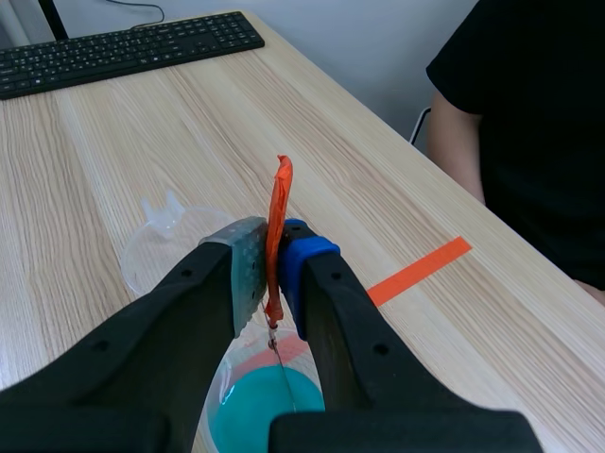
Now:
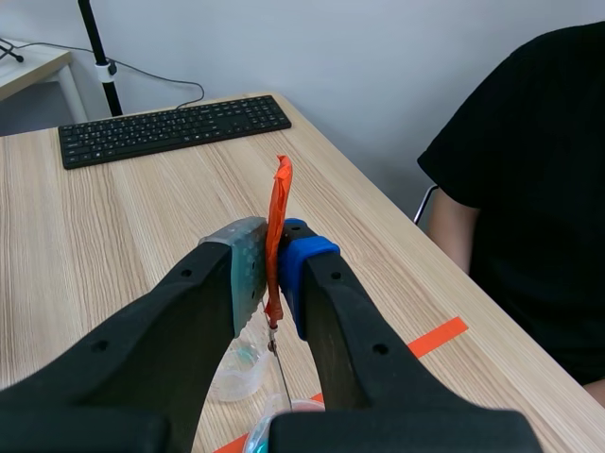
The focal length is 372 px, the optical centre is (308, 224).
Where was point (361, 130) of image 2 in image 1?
[345, 52]
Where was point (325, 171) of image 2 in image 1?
[305, 90]
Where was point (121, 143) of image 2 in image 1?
[65, 68]
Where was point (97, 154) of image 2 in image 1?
[37, 81]
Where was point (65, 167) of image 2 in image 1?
[1, 97]
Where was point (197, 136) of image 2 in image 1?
[155, 58]
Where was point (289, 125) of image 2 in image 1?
[262, 44]
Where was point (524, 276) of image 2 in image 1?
[530, 195]
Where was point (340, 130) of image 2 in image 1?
[322, 54]
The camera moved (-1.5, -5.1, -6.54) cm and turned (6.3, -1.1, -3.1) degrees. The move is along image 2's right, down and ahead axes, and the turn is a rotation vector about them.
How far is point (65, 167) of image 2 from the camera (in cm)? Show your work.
In image 1: (1, 97)
Lens distortion: too large to triangulate
Depth: about 60.5 cm
